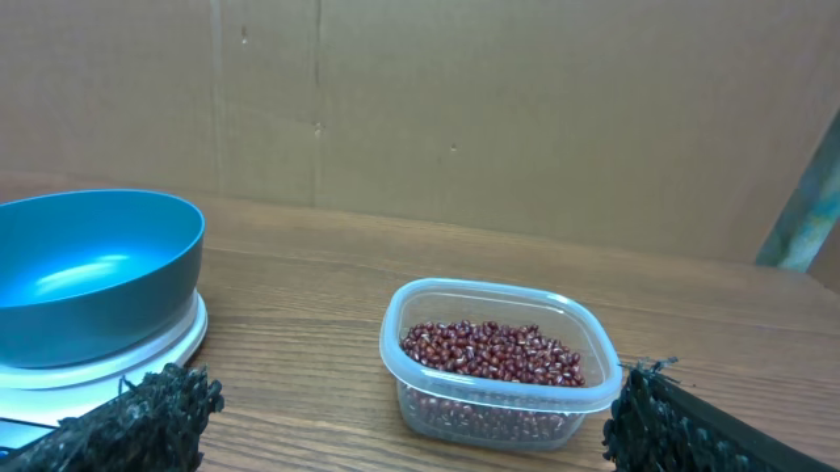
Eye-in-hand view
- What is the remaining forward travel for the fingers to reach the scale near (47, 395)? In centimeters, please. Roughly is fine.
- Roughly 13 cm.
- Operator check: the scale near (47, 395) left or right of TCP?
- Confirmed: left.
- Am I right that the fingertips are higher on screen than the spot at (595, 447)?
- Yes.
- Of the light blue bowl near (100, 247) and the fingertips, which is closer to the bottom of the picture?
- The fingertips are closer to the bottom edge than the light blue bowl near (100, 247).
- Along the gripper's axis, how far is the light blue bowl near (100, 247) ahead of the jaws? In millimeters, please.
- About 249 mm, forward only.
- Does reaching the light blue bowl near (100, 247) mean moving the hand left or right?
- Left, I think.
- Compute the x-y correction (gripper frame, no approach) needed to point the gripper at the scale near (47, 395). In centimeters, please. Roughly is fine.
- To line the gripper up with the scale near (47, 395) in its own frame, it should move 23 cm to the left and 13 cm down.
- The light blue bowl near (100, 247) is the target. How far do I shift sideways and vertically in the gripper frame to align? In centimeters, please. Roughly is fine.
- Move the gripper 27 cm to the left and 9 cm down.
